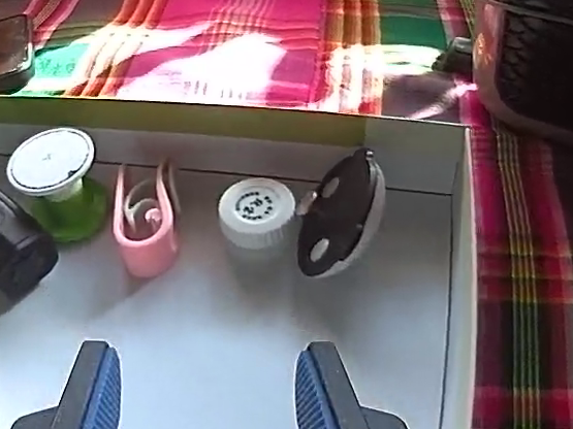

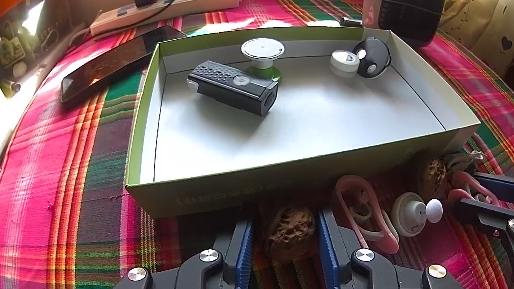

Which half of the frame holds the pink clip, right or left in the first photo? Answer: left
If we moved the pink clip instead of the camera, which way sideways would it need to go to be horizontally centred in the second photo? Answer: left
